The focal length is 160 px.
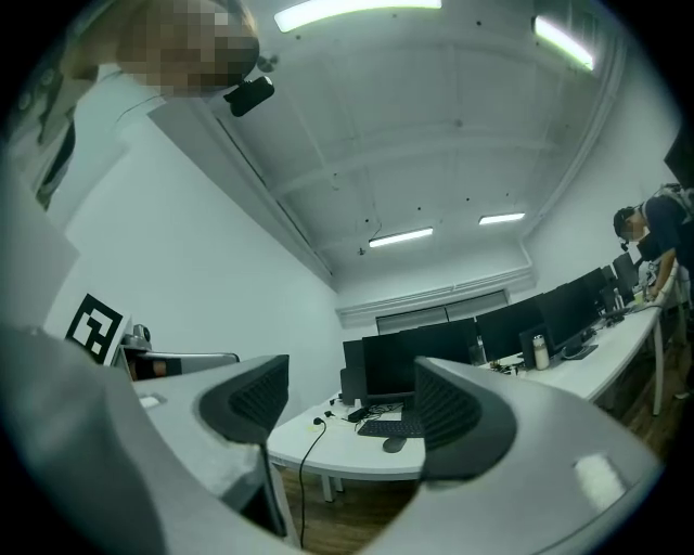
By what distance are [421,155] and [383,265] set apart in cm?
262.4

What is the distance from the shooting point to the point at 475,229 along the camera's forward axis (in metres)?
3.343

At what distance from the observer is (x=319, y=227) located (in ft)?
10.744

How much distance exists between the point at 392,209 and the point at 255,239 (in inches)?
97.47

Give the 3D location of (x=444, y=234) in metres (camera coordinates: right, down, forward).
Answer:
(2.343, -1.039, 3.545)

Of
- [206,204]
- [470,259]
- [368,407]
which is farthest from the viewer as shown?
[470,259]

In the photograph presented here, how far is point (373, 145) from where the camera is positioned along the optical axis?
6.298ft

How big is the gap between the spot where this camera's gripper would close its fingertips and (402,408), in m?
0.965

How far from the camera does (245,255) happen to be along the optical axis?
4.765ft

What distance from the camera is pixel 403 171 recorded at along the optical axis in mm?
2301

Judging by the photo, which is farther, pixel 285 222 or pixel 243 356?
pixel 285 222

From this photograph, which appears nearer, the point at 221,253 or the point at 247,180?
the point at 221,253

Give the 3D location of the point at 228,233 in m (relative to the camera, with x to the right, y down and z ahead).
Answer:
(-1.071, -0.401, 1.272)

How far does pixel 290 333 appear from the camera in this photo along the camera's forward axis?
1870 mm

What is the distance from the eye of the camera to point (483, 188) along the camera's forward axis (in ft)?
7.943

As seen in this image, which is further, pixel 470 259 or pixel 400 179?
pixel 470 259

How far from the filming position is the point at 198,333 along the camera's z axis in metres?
0.834

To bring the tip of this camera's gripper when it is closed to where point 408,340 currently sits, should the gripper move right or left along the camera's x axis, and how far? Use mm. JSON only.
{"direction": "right", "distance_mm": 323}

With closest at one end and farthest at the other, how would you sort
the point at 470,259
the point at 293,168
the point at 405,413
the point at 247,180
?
the point at 405,413 < the point at 247,180 < the point at 293,168 < the point at 470,259

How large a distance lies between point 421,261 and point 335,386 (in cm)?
337.5

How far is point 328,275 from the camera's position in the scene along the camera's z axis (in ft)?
14.020

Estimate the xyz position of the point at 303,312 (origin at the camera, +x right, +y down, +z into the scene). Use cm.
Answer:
(-62.9, 50.6, 230.1)

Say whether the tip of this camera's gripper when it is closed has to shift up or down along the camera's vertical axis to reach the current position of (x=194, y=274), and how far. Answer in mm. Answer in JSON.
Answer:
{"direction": "up", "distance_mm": 74}

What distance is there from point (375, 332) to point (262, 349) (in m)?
2.940

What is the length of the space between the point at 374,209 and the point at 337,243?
1.034 meters

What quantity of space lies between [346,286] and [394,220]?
6.618 ft

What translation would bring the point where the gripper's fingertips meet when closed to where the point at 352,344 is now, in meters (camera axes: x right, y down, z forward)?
(0.054, 0.443, 1.067)
